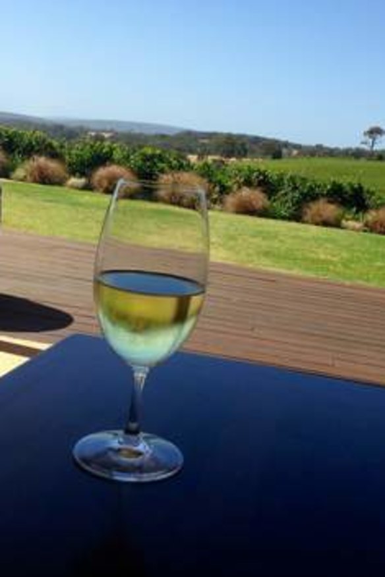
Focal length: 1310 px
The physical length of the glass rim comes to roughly 6 cm.
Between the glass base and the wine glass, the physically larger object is the wine glass.
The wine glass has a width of 7 cm.
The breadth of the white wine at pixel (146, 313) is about 7 cm.
